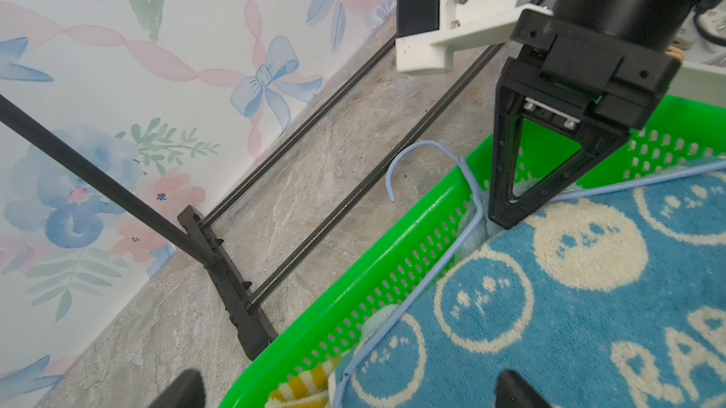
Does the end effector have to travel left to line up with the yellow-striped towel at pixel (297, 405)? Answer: yes
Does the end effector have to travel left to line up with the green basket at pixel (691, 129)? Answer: no
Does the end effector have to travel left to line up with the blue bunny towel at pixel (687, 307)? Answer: no
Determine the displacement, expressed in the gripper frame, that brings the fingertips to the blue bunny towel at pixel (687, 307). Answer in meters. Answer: 0.14 right; 0.03 down; 0.05 forward
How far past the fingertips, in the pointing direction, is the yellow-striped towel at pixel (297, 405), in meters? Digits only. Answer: 0.08
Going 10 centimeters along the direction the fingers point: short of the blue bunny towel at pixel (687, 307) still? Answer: no
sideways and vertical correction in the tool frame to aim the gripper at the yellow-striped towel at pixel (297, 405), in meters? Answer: 0.04 left; 0.13 down
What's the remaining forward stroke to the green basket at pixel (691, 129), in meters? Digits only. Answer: 0.15
